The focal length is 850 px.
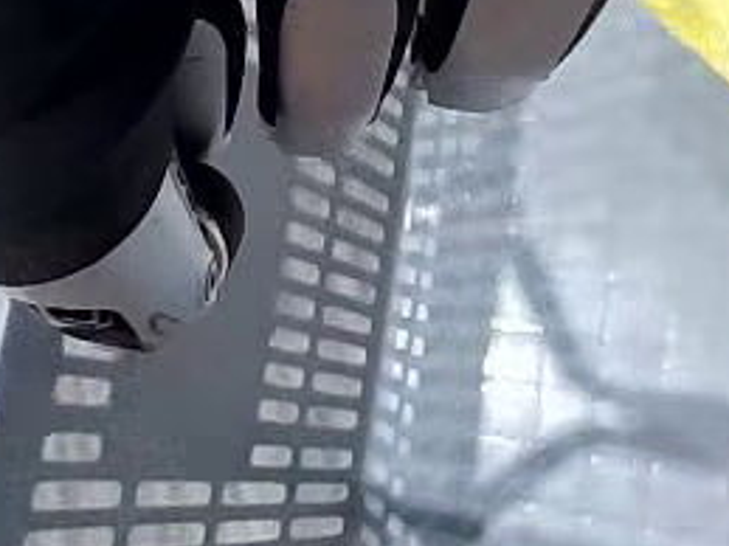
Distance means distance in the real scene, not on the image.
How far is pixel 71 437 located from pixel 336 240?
136mm

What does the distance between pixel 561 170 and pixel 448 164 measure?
4.5 cm

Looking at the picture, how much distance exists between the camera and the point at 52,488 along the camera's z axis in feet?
0.825

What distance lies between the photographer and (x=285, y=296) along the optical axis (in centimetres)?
32.5

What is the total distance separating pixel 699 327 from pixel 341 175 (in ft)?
0.434

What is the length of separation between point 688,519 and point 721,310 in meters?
0.069

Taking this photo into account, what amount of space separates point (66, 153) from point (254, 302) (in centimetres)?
24.1

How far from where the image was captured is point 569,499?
330mm

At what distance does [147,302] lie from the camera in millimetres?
110

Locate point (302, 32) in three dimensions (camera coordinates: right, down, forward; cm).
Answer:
(-0.7, -2.7, 9.3)

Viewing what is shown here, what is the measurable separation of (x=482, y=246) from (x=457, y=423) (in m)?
0.071

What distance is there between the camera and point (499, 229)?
35.7 cm

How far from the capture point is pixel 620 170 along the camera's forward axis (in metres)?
0.335

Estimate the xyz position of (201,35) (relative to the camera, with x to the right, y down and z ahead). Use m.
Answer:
(-0.017, -0.026, 0.089)

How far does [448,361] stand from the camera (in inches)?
14.09

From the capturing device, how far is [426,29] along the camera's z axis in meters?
0.102

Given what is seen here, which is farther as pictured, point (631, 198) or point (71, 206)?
point (631, 198)

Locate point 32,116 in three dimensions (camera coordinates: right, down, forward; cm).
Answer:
(-2.8, -1.3, 6.7)

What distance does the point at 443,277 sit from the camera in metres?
0.364
